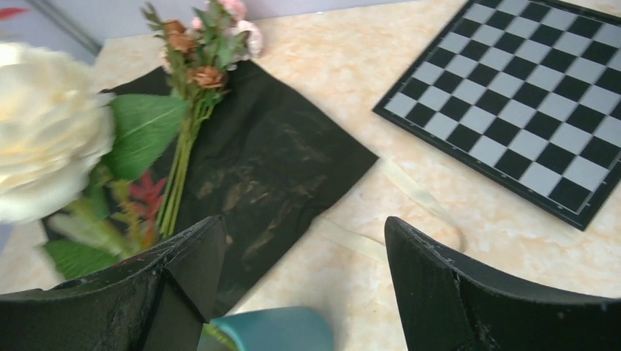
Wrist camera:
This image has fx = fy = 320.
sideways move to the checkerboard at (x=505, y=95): Right 0.29 m.
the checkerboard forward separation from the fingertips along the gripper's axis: 0.31 m.
